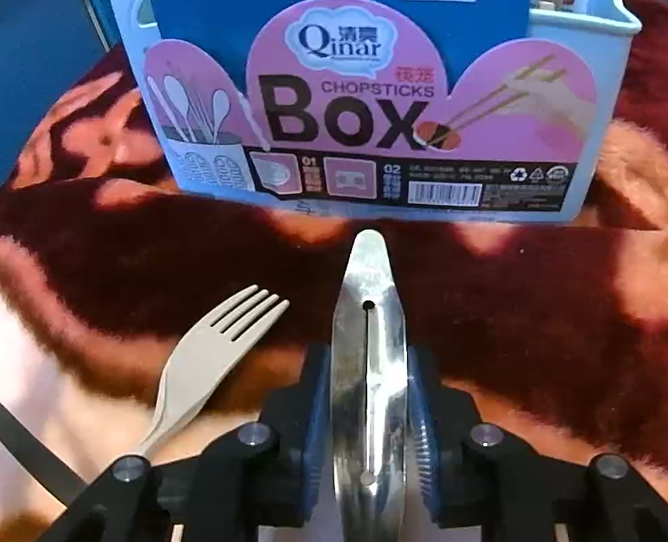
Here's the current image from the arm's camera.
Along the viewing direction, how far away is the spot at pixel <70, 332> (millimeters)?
150
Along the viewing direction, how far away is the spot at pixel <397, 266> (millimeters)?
144
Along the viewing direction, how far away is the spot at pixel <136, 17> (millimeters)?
121
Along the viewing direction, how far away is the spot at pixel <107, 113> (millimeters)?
249
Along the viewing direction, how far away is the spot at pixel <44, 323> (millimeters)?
156
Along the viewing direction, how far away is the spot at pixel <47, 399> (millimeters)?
136
